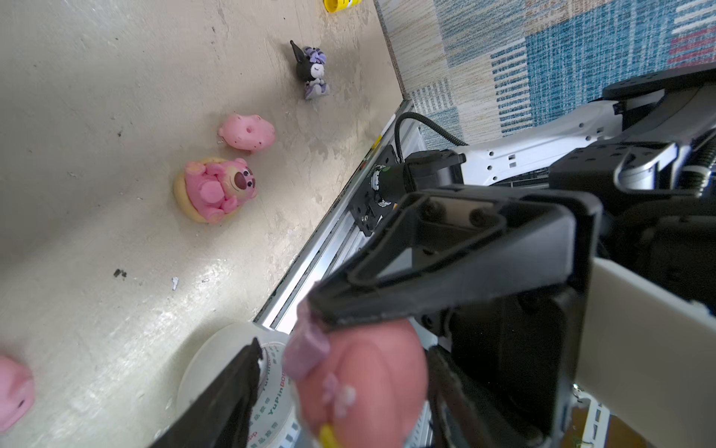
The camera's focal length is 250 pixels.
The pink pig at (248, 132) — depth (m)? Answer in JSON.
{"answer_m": 0.241}
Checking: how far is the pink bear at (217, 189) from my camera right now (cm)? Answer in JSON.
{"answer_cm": 20.4}
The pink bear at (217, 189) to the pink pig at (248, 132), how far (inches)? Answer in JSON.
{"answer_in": 2.7}
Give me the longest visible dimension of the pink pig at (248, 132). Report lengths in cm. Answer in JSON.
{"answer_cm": 5.1}
